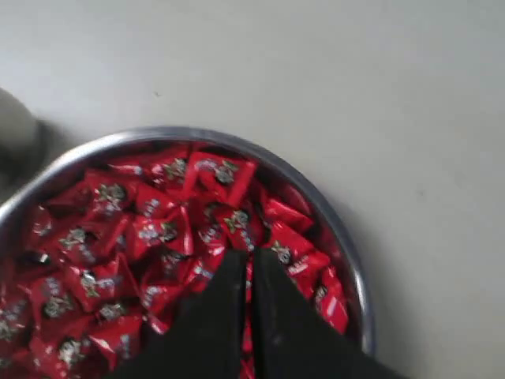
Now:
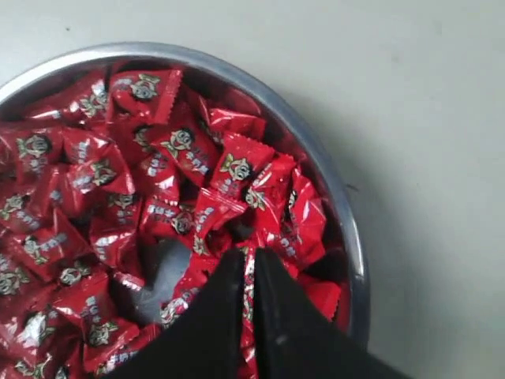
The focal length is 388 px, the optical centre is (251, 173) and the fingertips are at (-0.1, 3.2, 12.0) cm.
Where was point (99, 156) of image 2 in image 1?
[166, 215]
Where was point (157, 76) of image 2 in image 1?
[236, 166]
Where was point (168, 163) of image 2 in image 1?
[222, 234]
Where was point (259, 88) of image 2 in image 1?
[313, 192]
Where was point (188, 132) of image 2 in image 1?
[247, 214]
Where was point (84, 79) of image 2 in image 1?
[169, 148]
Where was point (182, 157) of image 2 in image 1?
[237, 234]
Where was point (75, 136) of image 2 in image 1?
[148, 192]
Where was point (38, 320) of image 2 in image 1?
[73, 345]
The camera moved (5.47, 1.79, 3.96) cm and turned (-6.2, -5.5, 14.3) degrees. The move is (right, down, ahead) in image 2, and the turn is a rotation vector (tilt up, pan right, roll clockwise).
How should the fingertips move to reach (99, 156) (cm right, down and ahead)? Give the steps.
Match in image 1: (166, 215)
Lens distortion: small
Corrected for the turn = (166, 215) rotated by (6.2, 5.5, -14.3) degrees = (212, 188)
Shift in x = 212 - 99 = 113 px
Pixels from centre = 212 - 251 = -39 px
Depth = (focal length * move right - pixels from centre * move ahead) / shift = (388 * 5.47 - (-39) * 3.96) / 113 = (2122.36 - (-154.44)) / 113 = 2276.8 / 113 = 20.1 cm
Right of the camera = (x - centre x) * depth / focal length = (99 - 251) * 20.1 / 388 = -7.9 cm
Down from the camera = (y - centre y) * depth / focal length = (156 - 173) * 20.1 / 388 = -0.9 cm
From the fingertips = (right, down, depth) - fingertips = (-7.9, -0.9, 20.1) - (-0.1, 3.2, 12.0) = (-7.8, -4.1, 8.1) cm
Between the fingers? no
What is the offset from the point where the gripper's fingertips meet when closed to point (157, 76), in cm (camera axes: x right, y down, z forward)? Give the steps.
Match in image 1: (236, 166)
Lens distortion: small
Corrected for the turn = (236, 166) rotated by (6.2, 5.5, -14.3) degrees = (266, 123)
Shift in x = 266 - 157 = 109 px
Pixels from centre = 266 - 251 = 15 px
Depth = (focal length * move right - pixels from centre * move ahead) / shift = (388 * 5.47 - 15 * 3.96) / 109 = (2122.36 - 59.4) / 109 = 2062.96 / 109 = 18.9 cm
Right of the camera = (x - centre x) * depth / focal length = (157 - 251) * 18.9 / 388 = -4.6 cm
Down from the camera = (y - centre y) * depth / focal length = (76 - 173) * 18.9 / 388 = -4.7 cm
From the fingertips = (right, down, depth) - fingertips = (-4.6, -4.7, 18.9) - (-0.1, 3.2, 12.0) = (-4.5, -7.9, 6.9) cm
Between the fingers? no
